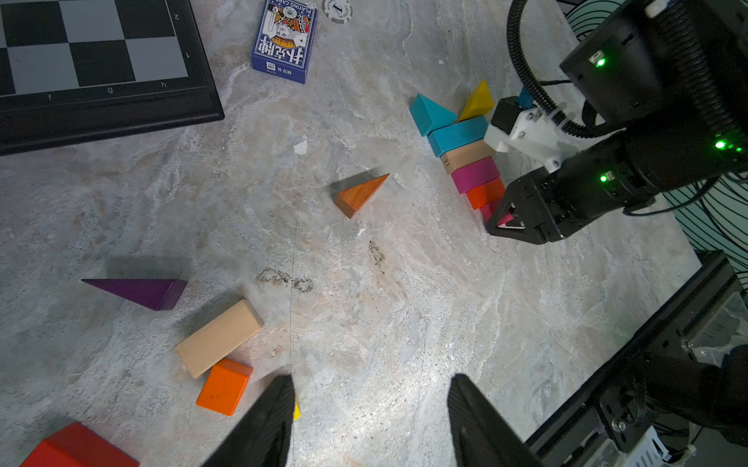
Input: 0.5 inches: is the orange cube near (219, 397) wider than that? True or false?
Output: true
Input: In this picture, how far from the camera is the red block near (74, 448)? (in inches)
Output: about 7.2 inches
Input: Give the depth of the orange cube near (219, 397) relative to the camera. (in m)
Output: about 0.206 meters
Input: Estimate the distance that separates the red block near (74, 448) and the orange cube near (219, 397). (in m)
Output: about 0.095 meters
